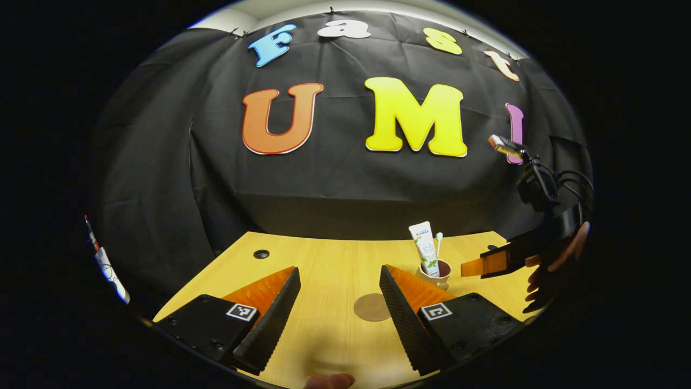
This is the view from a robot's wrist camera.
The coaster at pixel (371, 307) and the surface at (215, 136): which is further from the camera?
The surface at (215, 136)

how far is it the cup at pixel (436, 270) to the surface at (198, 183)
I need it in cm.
77.4 cm

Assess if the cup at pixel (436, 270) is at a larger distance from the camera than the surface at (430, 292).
Yes

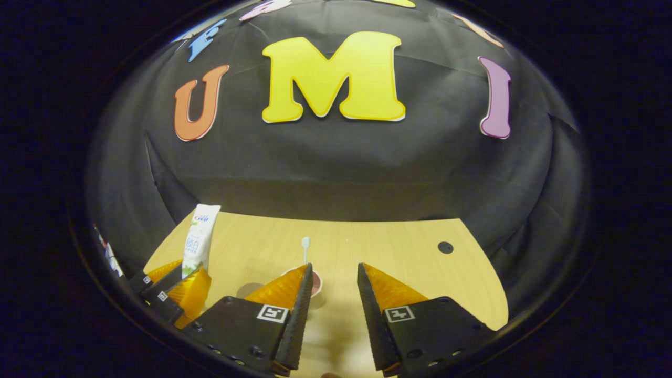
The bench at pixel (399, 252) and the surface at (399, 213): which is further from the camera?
The surface at (399, 213)

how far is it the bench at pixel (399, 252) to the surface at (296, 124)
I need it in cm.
43.0 cm

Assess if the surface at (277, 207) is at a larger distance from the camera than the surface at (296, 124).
Yes

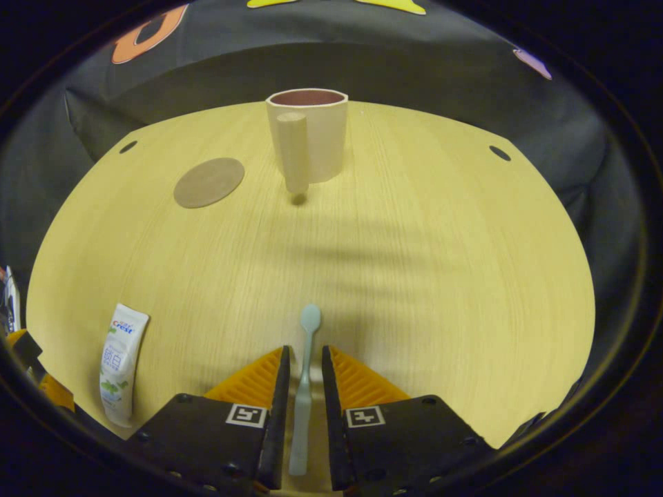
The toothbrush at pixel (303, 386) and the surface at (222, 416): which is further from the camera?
The toothbrush at pixel (303, 386)

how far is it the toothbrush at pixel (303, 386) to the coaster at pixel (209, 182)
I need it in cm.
25.5 cm

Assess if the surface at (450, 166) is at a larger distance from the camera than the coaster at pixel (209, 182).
Yes

